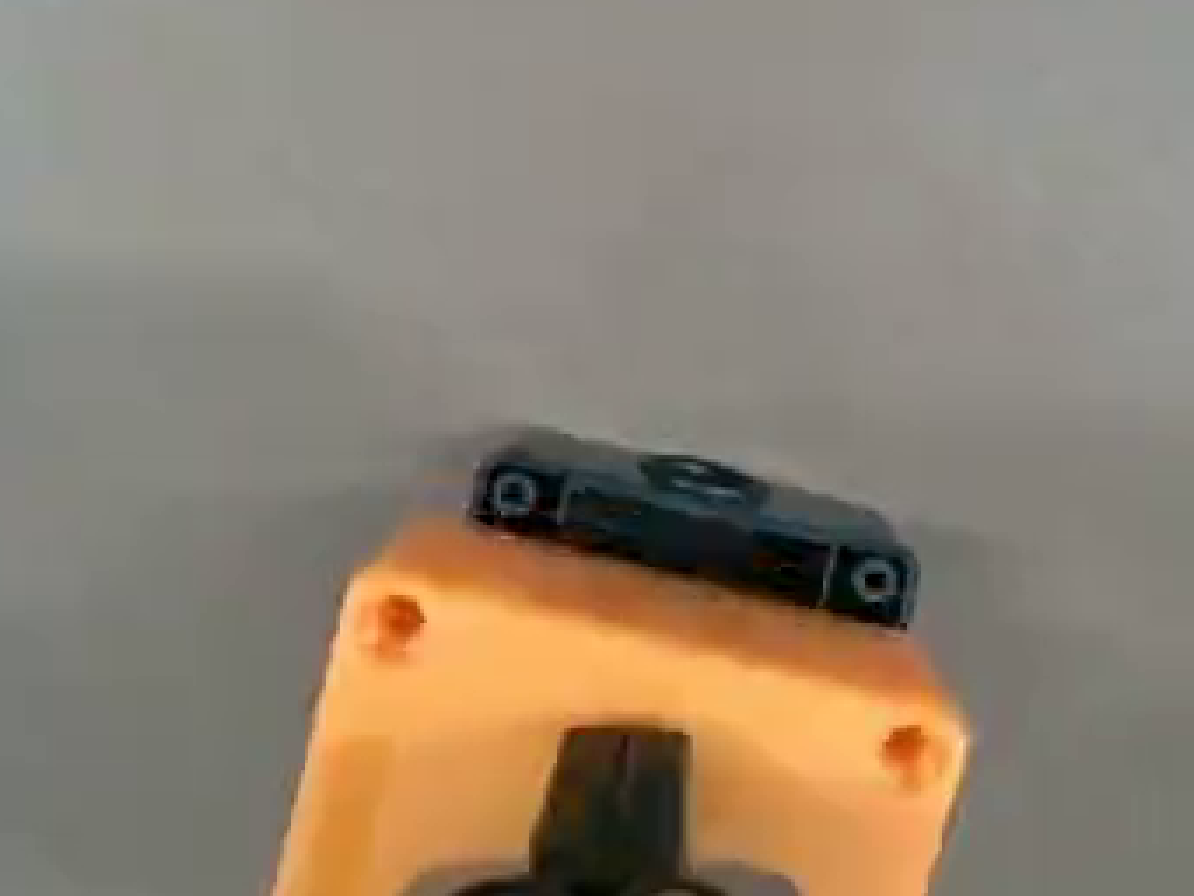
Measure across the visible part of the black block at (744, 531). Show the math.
True span ≈ 6.9 cm
Opposite edges: (482, 465), (920, 575)
Span in pixels = √((920 − 482)² + (575 − 465)²) = 452 px
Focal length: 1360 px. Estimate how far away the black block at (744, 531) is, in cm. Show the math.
Distance from the camera = focal length × true span / span in pixels = 1360 × 6.9 / 452 = 20.8 cm
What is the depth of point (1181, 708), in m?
0.243
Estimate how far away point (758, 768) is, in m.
0.165
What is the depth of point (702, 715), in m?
0.164
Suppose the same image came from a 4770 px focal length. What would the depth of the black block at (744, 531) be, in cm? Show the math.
Distance from the camera = focal length × true span / span in pixels = 4770 × 6.9 / 452 = 72.8 cm
